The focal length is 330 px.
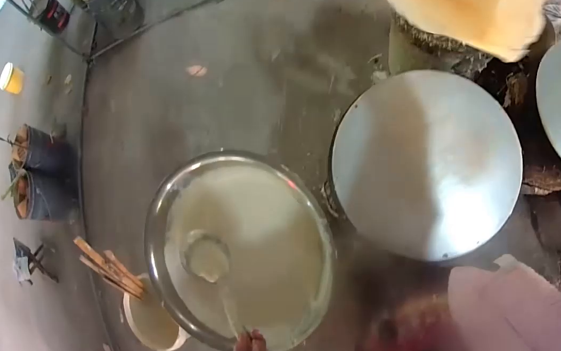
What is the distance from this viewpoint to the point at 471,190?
22.03 inches

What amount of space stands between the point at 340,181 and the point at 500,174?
1.076 feet

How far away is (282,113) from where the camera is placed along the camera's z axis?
59.74 inches

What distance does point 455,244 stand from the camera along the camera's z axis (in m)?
0.56

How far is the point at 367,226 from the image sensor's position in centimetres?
61.5

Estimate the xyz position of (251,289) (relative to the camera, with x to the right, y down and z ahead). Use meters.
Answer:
(-0.087, 0.282, 0.797)

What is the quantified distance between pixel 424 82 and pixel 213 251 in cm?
52.3

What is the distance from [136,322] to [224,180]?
0.72 meters

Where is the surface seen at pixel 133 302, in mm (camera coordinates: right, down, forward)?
(-565, 444, 1038)

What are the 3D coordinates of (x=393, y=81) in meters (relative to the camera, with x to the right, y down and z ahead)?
(0.226, -0.195, 0.624)

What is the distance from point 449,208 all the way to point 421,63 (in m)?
0.48

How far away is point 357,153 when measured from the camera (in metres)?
0.63

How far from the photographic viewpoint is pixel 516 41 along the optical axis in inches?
13.44

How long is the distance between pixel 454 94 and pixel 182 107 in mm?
1490

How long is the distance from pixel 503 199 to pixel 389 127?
278 mm

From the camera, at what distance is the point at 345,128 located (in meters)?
0.65

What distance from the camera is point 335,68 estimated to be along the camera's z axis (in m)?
1.48

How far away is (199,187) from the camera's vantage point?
0.87 meters
